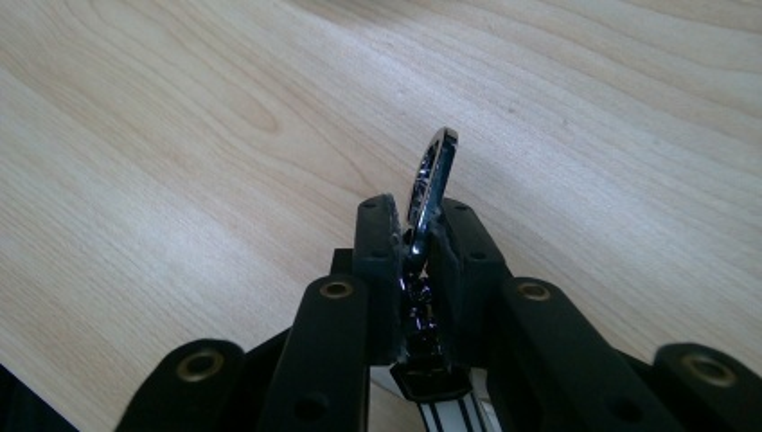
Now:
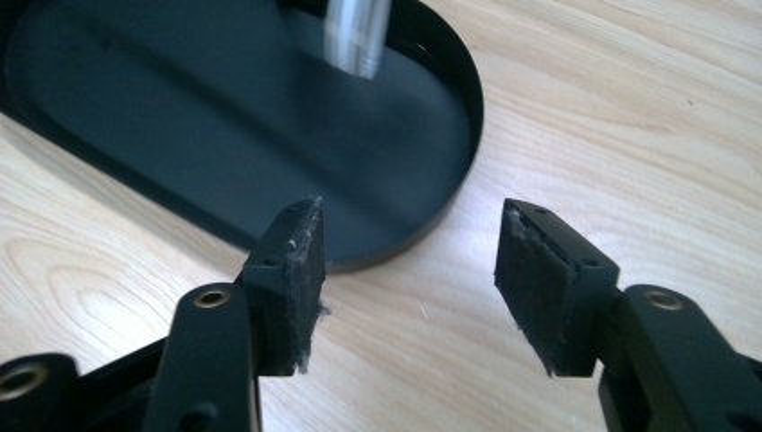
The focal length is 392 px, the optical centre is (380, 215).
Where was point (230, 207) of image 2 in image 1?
out of view
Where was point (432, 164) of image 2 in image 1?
out of view
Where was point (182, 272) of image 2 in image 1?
out of view
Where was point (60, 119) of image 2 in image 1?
out of view
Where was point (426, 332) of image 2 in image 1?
[488, 44]
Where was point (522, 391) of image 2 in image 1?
[597, 110]
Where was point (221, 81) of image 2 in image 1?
out of view
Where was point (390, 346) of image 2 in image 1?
[445, 58]
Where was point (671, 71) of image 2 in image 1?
out of view
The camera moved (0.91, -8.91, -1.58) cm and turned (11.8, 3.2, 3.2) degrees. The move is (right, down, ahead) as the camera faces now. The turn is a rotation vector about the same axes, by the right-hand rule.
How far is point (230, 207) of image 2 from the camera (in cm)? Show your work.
In image 1: out of view, so can't triangulate
Estimated depth ~ 20.0 cm
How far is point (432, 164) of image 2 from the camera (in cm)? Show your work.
In image 1: out of view, so can't triangulate
Estimated depth ~ 20.3 cm
